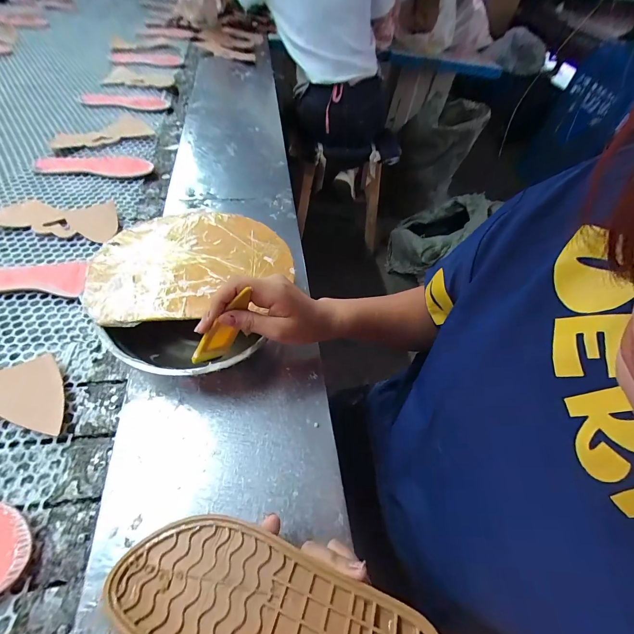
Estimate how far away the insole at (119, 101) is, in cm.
83.6
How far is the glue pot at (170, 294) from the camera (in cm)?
41.3
